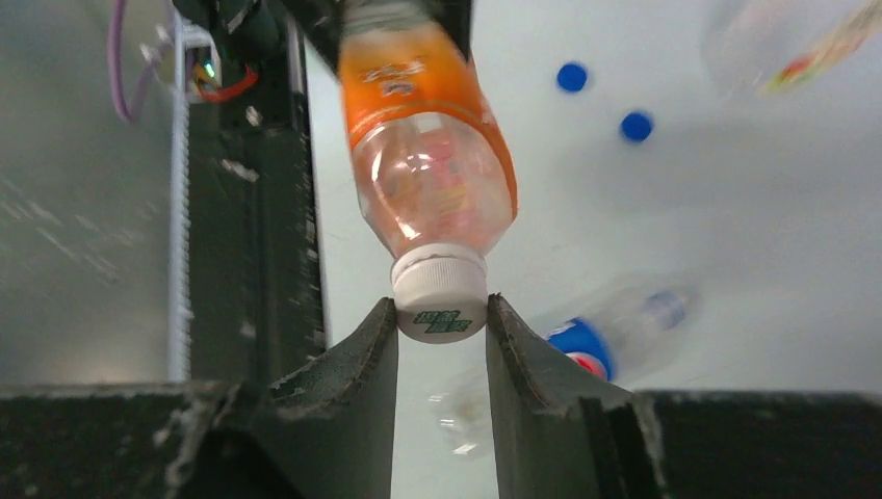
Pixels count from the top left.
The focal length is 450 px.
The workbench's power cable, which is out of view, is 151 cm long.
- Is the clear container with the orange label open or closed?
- Closed
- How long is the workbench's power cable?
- The workbench's power cable is 151 cm long.
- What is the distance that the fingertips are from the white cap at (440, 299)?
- 21 mm.
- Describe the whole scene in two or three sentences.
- An orange-labelled plastic bottle with a white cap points down between two dark gripper fingers. Behind it is a pale surface with two small blue round objects and a clear bottle with a blue and red label lying on its side. On the left is dark equipment with some wires beside a grey surface.
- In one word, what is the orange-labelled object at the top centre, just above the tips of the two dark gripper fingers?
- Bottle
